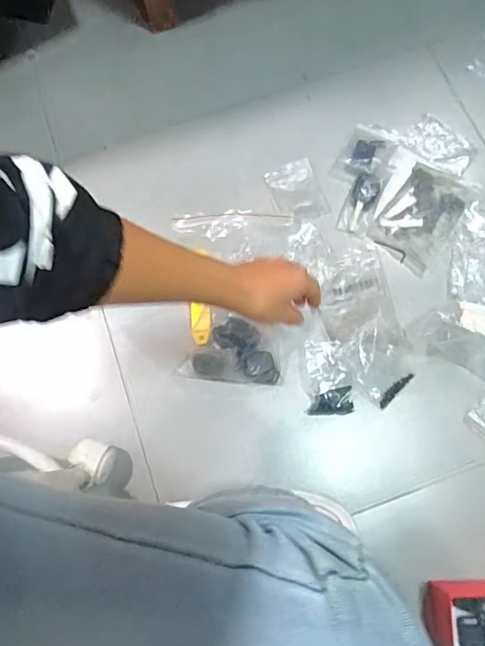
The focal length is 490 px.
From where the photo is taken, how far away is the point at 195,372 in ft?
2.053

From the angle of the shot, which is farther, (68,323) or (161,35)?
(161,35)

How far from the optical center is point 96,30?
79.4cm

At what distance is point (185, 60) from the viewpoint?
739 mm

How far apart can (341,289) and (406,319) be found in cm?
9.2

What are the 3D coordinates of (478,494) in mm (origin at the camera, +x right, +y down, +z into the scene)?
(279, 202, 576)

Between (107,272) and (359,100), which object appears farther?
(359,100)

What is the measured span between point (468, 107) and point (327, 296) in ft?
1.241

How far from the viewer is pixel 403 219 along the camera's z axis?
26.49 inches

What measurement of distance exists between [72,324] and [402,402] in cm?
43.6

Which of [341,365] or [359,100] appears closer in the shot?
[341,365]

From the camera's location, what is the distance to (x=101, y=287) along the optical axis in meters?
0.298

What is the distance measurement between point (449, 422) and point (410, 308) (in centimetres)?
15.0

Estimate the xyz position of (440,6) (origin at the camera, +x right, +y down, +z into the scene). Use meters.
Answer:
(0.310, -0.495, 0.766)

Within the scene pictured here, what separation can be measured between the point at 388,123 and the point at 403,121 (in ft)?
0.079

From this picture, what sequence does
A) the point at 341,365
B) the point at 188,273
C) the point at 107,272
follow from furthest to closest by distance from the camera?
the point at 341,365
the point at 188,273
the point at 107,272

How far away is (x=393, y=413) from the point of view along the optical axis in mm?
611

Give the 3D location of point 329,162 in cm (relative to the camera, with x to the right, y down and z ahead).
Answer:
(12.5, -22.9, 69.7)

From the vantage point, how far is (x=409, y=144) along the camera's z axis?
27.89 inches

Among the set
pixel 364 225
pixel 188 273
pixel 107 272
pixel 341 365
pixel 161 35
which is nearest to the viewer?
pixel 107 272

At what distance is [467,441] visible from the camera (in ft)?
1.954

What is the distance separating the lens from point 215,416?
626 mm

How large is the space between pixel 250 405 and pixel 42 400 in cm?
27.4
